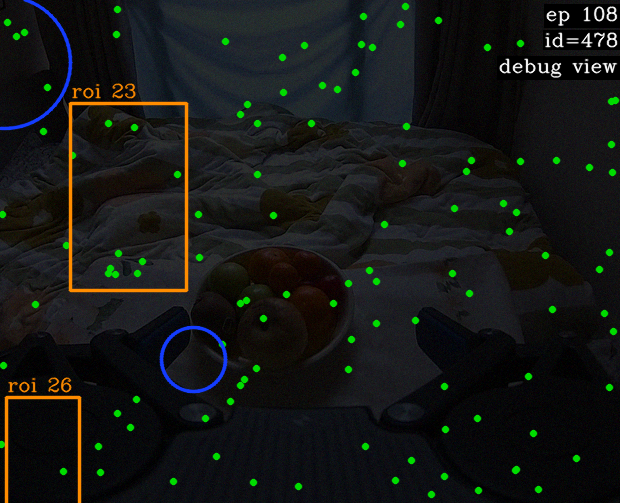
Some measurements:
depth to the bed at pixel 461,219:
861 mm
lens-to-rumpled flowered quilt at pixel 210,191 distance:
936 mm
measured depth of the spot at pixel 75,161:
1012 mm
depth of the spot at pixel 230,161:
1032 mm
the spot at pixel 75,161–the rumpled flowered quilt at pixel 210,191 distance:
571 mm
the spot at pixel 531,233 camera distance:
762 mm
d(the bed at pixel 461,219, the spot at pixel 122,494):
933 mm
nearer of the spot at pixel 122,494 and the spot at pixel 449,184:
the spot at pixel 122,494
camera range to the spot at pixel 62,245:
842 mm
